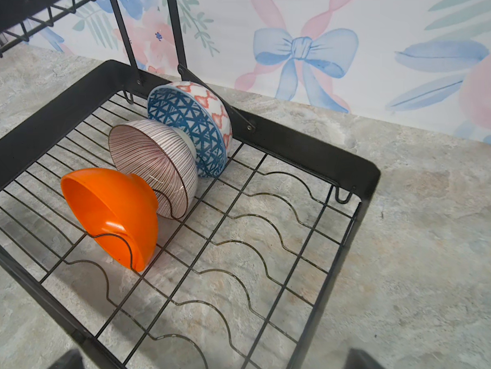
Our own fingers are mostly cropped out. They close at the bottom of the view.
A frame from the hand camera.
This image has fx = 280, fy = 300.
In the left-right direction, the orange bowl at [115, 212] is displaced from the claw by 8.0 cm left.
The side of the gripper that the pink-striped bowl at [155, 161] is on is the left.
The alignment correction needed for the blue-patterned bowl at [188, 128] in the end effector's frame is 2.6 cm left and 2.5 cm up.
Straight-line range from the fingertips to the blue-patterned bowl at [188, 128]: 24.7 cm.
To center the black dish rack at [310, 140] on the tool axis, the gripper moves 11.0 cm right and 1.2 cm up.
